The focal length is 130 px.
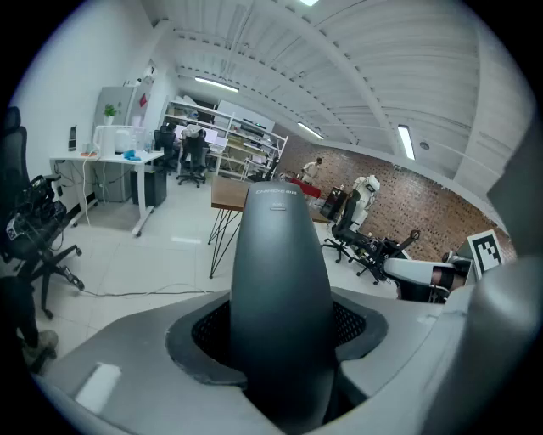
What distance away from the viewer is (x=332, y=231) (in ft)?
6.26

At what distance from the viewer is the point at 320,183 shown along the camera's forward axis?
4.47m

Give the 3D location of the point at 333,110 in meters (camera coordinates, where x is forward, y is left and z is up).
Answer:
(2.430, -1.470, 2.664)

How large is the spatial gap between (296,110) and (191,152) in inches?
133.64

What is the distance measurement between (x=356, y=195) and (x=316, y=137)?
14.429 feet

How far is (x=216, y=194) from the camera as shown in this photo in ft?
2.22

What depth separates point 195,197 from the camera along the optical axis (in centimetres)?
195.6

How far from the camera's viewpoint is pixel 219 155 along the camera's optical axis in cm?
262.1

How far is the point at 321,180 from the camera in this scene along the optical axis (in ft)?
14.48

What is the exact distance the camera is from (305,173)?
4.03m

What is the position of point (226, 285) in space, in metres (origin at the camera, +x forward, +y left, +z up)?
(0.933, 0.386, -0.543)

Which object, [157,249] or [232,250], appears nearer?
[157,249]

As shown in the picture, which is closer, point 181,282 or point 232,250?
point 181,282

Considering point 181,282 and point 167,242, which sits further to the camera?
point 167,242

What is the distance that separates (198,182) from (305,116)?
3888mm

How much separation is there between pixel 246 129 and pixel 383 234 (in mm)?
5077

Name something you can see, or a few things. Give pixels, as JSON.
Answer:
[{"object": "telephone", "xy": [73, 138]}]

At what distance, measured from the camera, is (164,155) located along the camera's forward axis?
214.5cm
